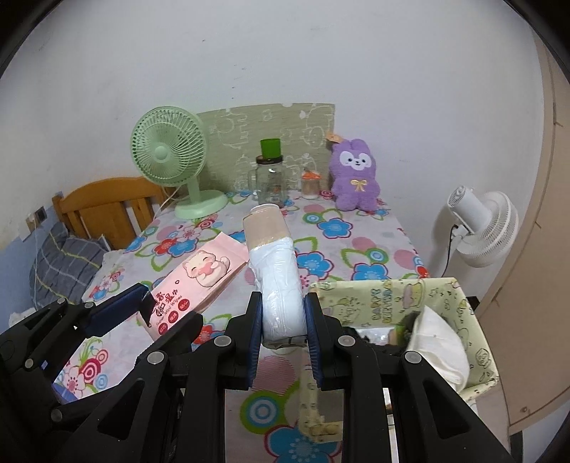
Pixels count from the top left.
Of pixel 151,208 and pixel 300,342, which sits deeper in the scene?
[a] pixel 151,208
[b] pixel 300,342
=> [a]
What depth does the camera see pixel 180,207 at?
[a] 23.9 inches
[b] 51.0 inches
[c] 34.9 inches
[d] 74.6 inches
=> [a]
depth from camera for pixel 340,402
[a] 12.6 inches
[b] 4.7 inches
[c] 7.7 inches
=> [c]
